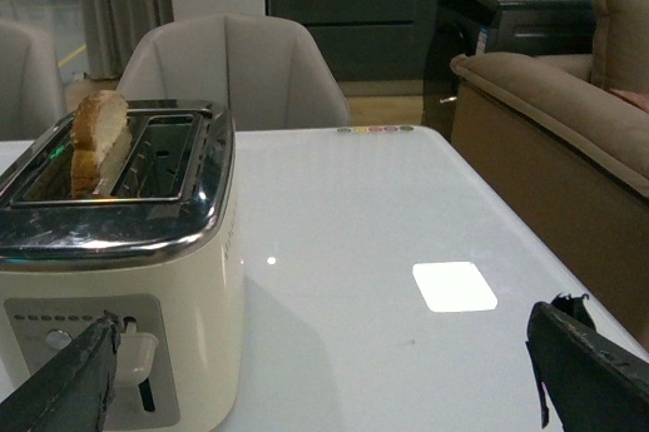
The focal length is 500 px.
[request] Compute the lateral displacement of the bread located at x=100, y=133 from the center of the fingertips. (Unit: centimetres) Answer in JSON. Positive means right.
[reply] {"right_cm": -11.8}
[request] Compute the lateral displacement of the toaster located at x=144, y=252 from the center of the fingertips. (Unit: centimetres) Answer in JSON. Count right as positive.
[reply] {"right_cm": -6.8}
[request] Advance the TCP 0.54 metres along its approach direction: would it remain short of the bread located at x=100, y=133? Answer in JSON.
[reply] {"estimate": false}
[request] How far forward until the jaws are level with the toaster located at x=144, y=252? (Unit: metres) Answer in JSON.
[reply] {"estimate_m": 0.131}
